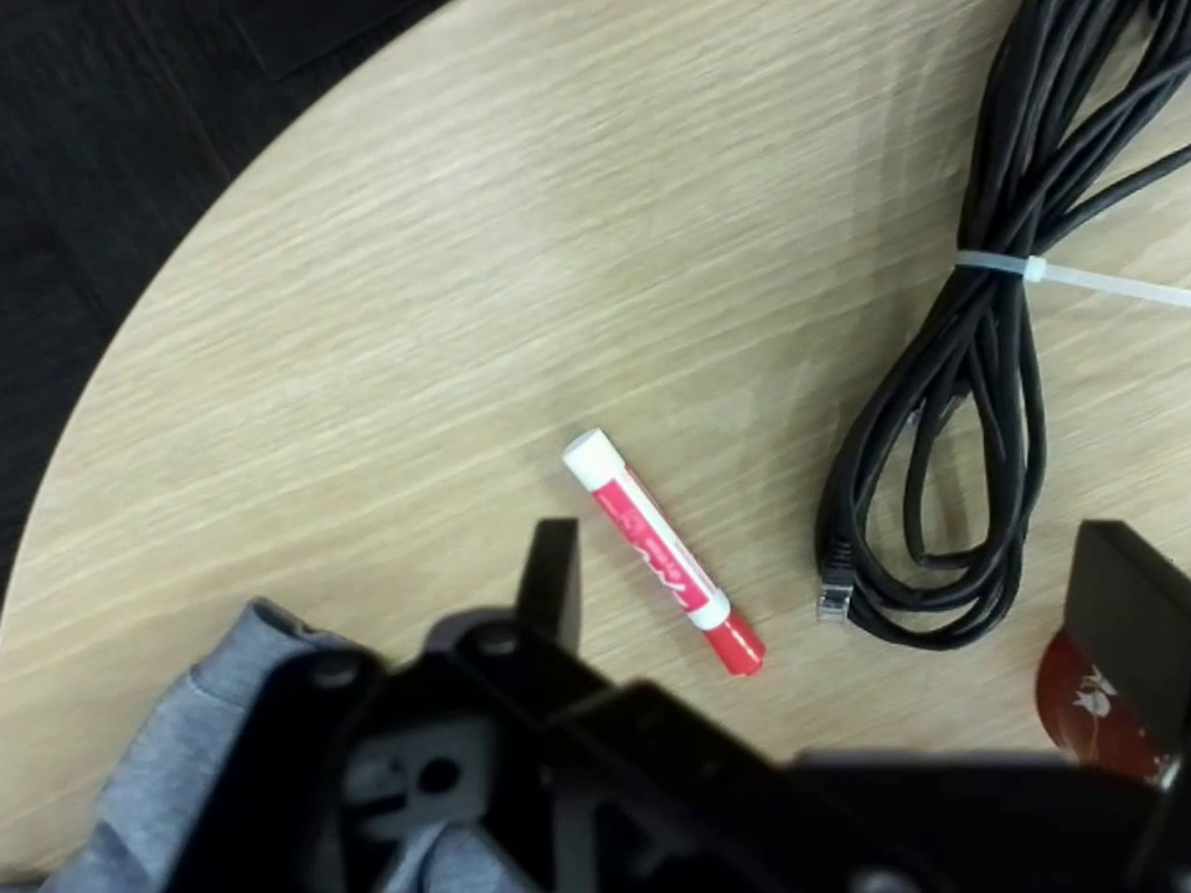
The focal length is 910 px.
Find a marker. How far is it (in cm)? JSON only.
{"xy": [591, 457], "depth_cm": 34.5}
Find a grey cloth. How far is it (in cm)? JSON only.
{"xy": [161, 783], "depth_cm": 35.9}
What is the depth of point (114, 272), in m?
1.046
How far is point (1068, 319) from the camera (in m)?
0.348
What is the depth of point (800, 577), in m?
0.376
